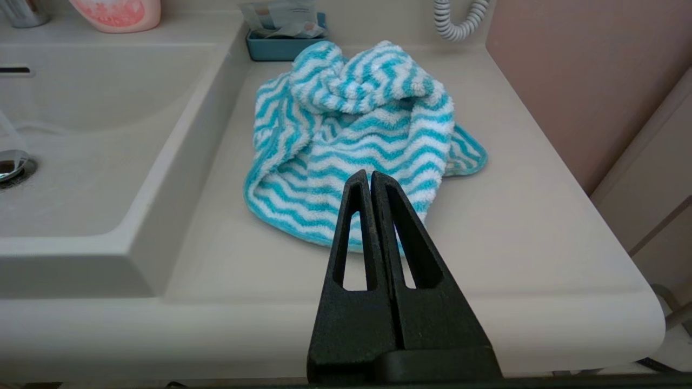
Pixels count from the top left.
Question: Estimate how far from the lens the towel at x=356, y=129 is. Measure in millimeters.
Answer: 330 mm

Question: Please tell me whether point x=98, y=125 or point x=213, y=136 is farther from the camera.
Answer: point x=98, y=125

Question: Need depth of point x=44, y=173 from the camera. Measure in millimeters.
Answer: 432 mm

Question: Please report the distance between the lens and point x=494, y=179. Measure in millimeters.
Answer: 339 mm

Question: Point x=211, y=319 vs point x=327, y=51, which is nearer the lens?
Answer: point x=211, y=319

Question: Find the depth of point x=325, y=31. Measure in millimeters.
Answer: 479 mm

